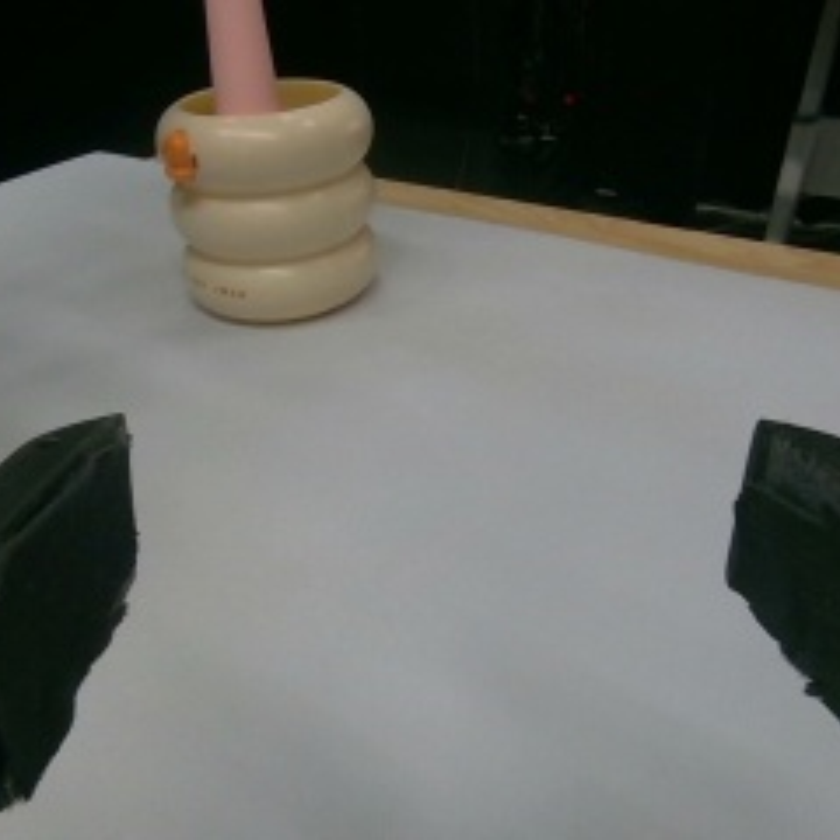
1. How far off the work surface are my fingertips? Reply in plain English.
The drop is 0.105 m.
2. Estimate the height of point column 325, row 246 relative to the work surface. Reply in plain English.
It's 0.038 m up.
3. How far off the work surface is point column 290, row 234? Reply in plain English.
Its height is 0.048 m.
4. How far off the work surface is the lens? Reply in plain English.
The camera is at 0.174 m.
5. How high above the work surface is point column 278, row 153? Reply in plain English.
Its height is 0.084 m.
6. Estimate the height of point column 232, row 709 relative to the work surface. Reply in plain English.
It's 0.000 m up.
